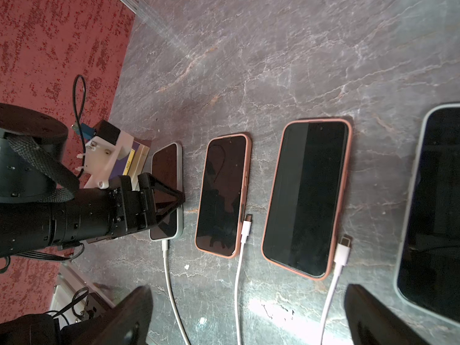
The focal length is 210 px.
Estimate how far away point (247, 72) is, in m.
0.312
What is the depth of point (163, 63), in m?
0.460
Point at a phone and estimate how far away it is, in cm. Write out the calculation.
Location: (313, 159)
Edges: (293, 271), (320, 119)
Apparent size = √((320 - 293)² + (271 - 119)²) = 154 px
Real size ≈ 15.3 cm
Distance = focal length · real size / apparent size = 210 · 15.3 / 154 = 20.9 cm
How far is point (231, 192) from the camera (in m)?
0.271
